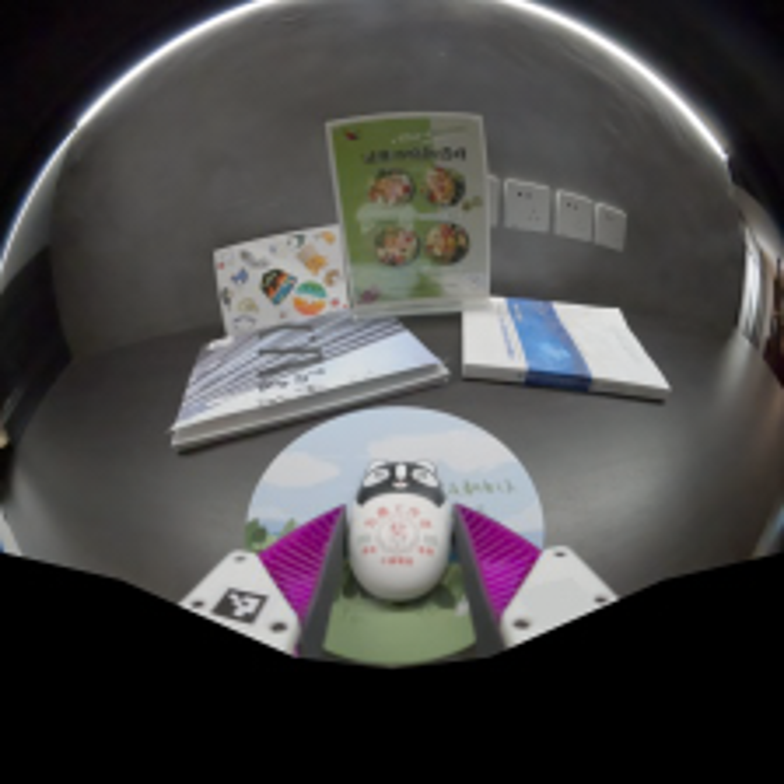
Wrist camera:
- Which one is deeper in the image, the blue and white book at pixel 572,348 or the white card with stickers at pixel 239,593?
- The blue and white book
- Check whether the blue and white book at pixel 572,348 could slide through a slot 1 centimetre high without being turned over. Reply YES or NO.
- NO
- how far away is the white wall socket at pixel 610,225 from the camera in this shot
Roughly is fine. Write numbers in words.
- Forty-two centimetres
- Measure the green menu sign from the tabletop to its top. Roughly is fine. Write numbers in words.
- Thirty centimetres
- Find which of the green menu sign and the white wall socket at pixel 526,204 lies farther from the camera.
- The white wall socket
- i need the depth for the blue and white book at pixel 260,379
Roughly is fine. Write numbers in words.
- Thirty-three centimetres
